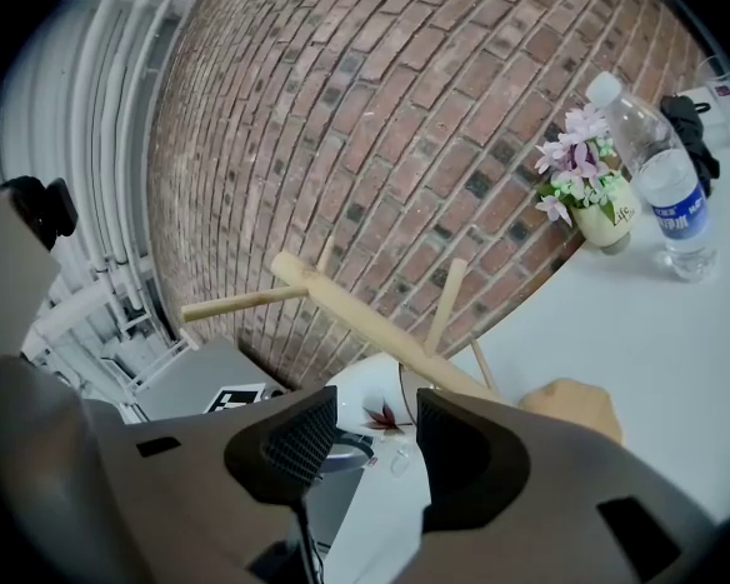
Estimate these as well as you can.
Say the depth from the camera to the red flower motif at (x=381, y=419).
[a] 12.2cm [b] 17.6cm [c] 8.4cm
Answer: a
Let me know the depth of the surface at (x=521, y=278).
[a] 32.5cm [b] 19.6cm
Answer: a
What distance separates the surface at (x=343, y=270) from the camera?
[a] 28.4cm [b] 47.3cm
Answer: b
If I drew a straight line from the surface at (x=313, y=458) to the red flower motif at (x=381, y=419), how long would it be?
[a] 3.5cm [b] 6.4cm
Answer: b
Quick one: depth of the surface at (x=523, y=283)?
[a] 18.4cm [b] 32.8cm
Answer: b
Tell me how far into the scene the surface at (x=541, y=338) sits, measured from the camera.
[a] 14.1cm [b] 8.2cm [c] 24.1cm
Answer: c
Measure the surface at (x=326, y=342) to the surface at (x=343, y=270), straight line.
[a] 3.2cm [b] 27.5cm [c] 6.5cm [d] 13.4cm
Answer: b
